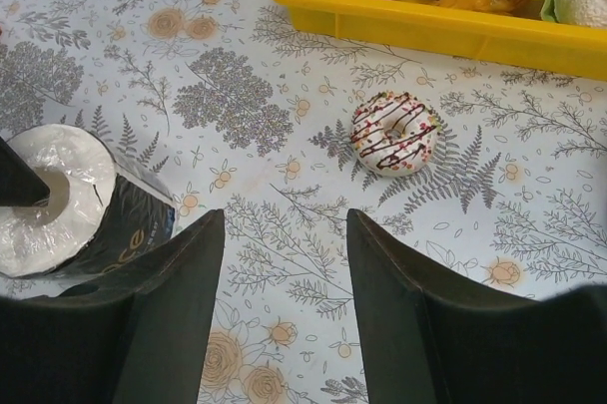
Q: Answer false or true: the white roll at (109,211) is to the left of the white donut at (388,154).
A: true
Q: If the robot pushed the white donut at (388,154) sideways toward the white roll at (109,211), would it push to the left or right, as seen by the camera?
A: left
